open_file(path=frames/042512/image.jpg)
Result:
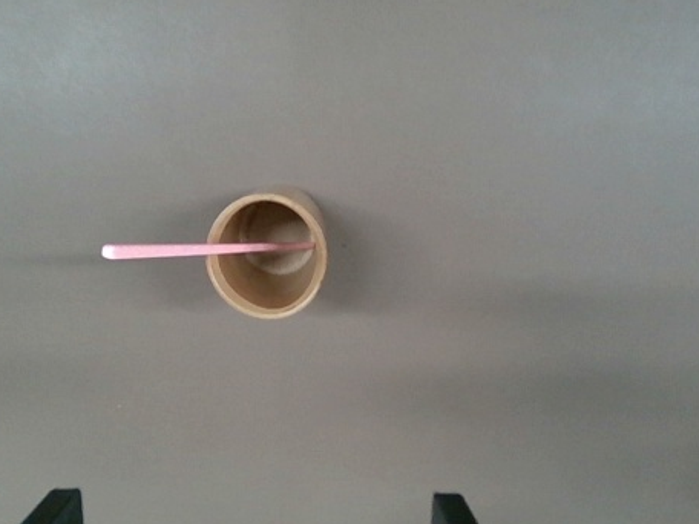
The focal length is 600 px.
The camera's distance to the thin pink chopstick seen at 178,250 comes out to 35.5 centimeters.
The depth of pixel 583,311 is 53.7 centimeters.
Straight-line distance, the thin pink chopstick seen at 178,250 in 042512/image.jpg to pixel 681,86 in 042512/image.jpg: 42.1 centimeters.
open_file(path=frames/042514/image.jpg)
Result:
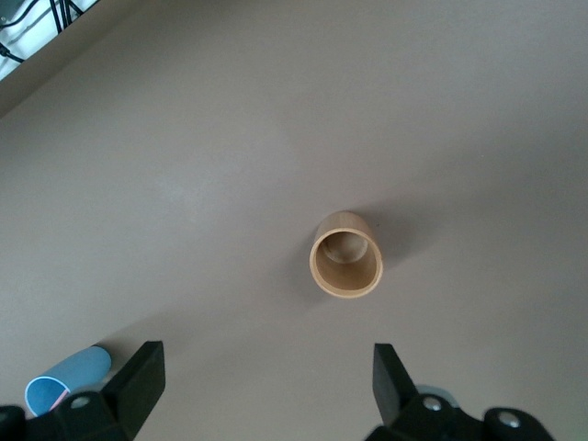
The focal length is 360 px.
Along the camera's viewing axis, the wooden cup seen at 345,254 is 51.8 centimeters out.
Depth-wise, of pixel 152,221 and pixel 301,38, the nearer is pixel 301,38.
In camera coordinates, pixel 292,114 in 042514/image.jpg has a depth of 49.5 centimeters.
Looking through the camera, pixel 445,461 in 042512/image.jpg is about 56.0 centimeters away.
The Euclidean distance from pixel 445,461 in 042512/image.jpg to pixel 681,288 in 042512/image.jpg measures 25.9 centimeters.
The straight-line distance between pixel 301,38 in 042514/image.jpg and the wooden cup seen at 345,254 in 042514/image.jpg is 30.4 centimeters.
